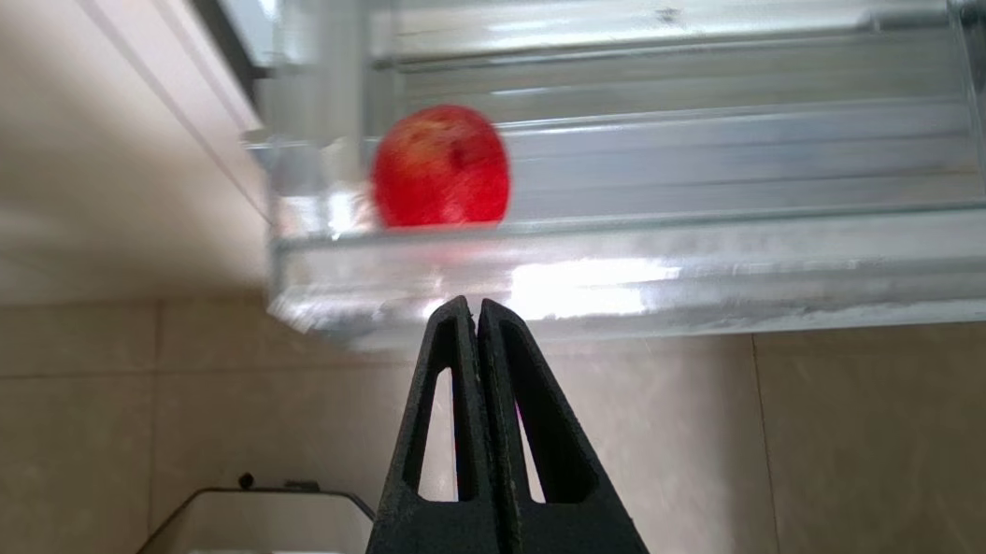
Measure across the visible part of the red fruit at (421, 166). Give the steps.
True size ≈ 7.2 cm
Opposite edges: (372, 169), (509, 162)
Apparent size = √((509 − 372)² + (169 − 162)²) = 137 px
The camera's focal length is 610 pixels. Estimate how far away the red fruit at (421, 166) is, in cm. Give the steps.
Depth = focal length × true size ÷ apparent size = 610 × 7.2 ÷ 137 = 32.1 cm
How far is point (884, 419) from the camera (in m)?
1.142
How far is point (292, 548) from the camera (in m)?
0.938
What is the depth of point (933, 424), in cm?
113.5
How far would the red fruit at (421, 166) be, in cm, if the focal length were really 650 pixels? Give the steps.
Depth = focal length × true size ÷ apparent size = 650 × 7.2 ÷ 137 = 34.2 cm
